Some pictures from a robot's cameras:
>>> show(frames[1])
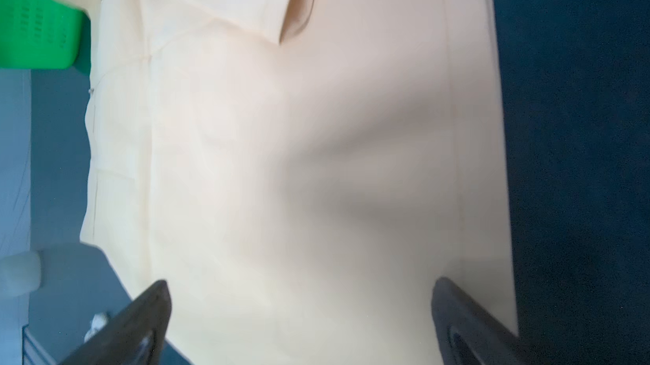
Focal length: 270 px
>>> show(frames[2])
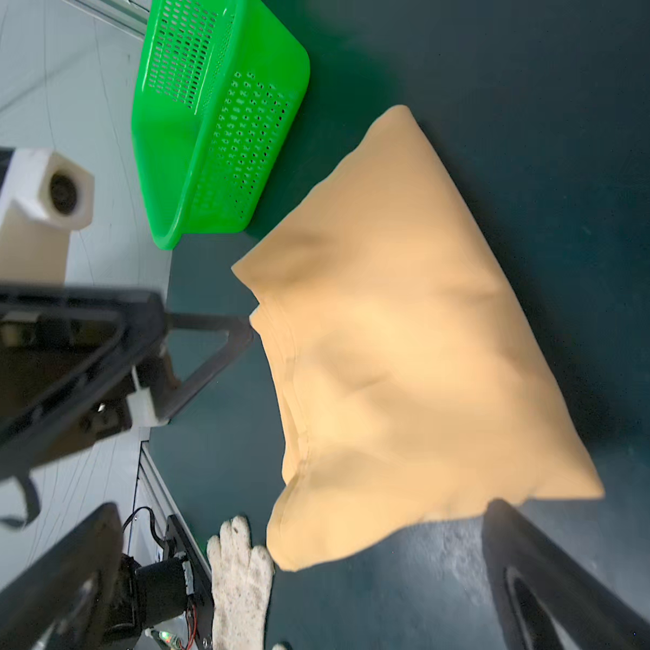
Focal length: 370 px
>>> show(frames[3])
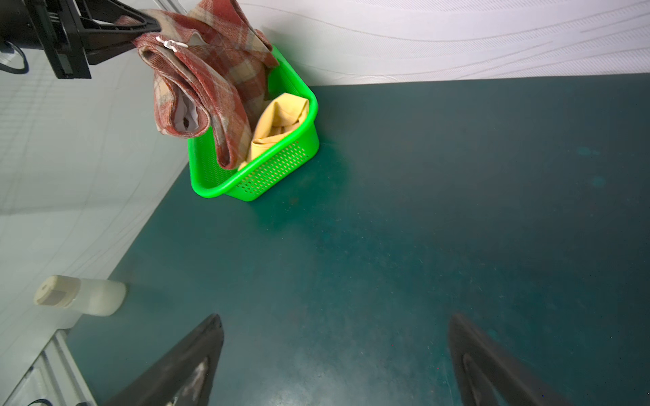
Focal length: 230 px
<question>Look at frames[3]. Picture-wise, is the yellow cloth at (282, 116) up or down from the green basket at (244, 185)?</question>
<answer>up</answer>
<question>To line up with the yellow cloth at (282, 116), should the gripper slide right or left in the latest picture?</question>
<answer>left</answer>
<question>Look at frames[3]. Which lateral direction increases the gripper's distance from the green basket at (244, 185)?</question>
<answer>right</answer>
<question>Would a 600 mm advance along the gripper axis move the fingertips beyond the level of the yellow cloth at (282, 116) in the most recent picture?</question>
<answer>Yes.</answer>
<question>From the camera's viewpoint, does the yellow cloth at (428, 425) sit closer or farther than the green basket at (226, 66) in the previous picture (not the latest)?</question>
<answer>closer</answer>
